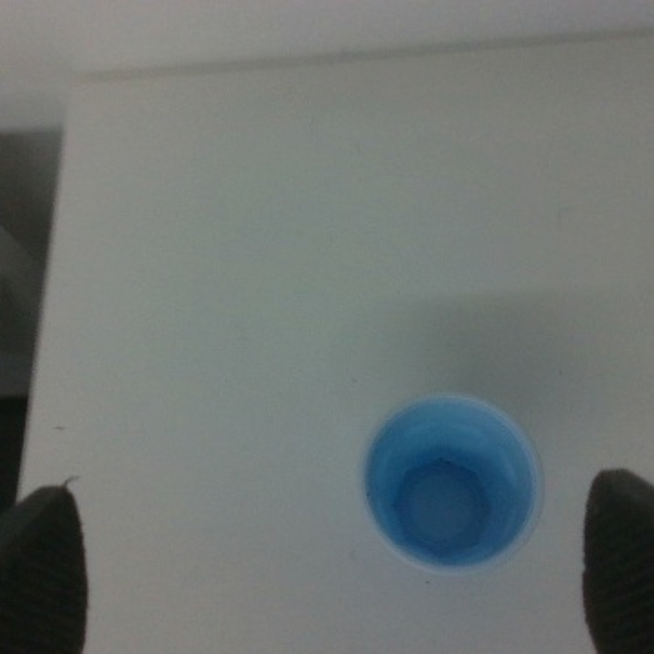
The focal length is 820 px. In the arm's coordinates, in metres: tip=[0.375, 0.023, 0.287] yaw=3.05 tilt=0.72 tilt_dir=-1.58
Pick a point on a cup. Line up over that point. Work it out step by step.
Cup: at (451, 480)
Going straight down, the gripper lands at: (374, 587)
Error right in the image ≈ 0.040 m
Error up in the image ≈ 0.048 m
Image right, in the arm's axes = (cos(yaw), sin(yaw)) = (cos(3.05), sin(3.05)) = (-0.996, 0.091)
Image up, in the arm's axes = (-sin(yaw), cos(yaw)) = (-0.091, -0.996)
Move = error right * image right + error up * image up = 0.040 * (-0.996, 0.091) + 0.048 * (-0.091, -0.996) = (-0.044, -0.044) m
Target = tip + move = (0.375, 0.023) + (-0.044, -0.044) = (0.331, -0.021) m
Length of the move = sqrt((-0.044)^2 + (-0.044)^2) = 0.062 m
Lined up already (within 0.02 m)? 0.062 >= 0.02, so no
